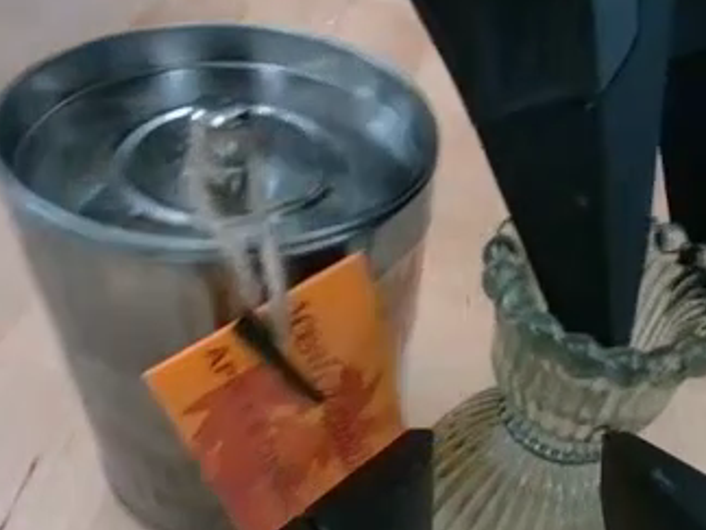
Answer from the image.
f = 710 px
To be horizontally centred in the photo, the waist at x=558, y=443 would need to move left.
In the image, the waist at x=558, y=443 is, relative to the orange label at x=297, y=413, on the right.
